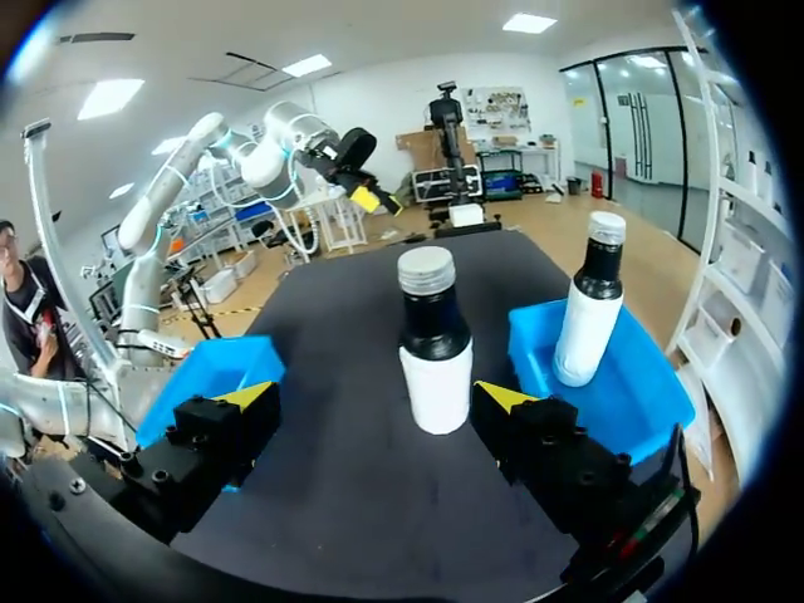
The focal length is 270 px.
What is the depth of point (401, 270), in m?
0.186
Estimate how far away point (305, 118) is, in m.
0.430
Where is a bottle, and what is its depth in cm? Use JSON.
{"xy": [436, 338], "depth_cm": 19.7}
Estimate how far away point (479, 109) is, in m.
3.300
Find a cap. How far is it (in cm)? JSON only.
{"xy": [425, 269], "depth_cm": 17.4}
